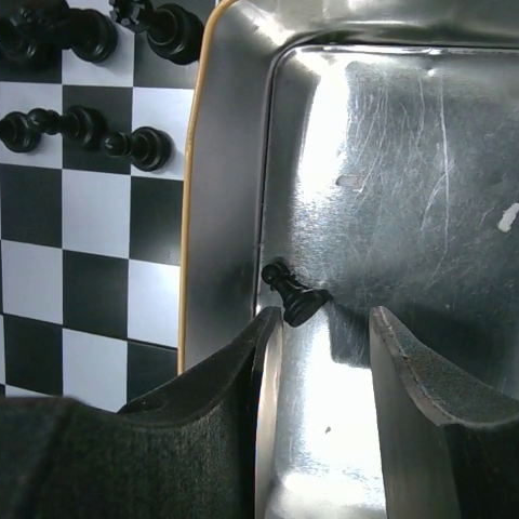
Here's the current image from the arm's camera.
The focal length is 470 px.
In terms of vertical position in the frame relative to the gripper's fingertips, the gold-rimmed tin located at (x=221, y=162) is further up.
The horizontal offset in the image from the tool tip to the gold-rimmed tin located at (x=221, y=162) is 3.2 centimetres left.
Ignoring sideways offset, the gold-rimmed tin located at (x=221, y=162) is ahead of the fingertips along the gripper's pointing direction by 3.6 centimetres.
